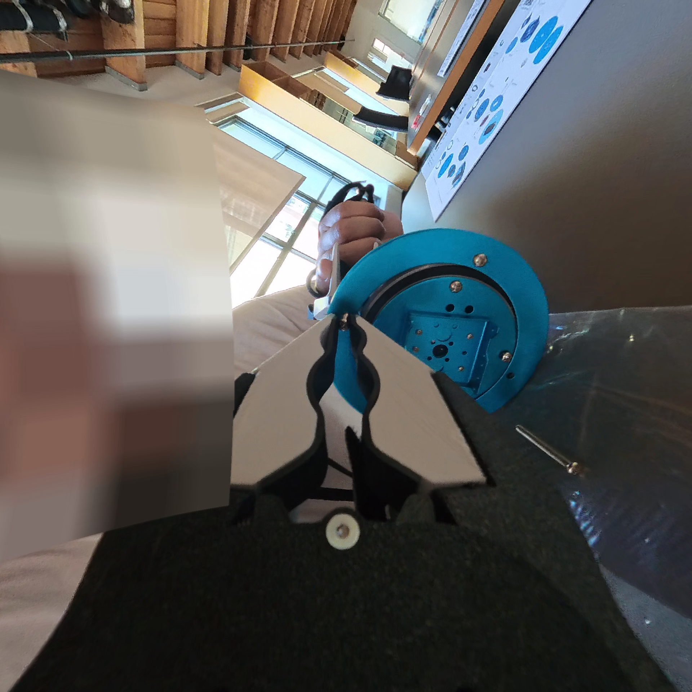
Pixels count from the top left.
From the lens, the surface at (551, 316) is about 17cm away.
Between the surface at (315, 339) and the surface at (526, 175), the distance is 27cm.
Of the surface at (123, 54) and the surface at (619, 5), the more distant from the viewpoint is the surface at (123, 54).
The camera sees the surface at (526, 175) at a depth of 26cm.
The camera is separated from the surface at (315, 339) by 11cm.
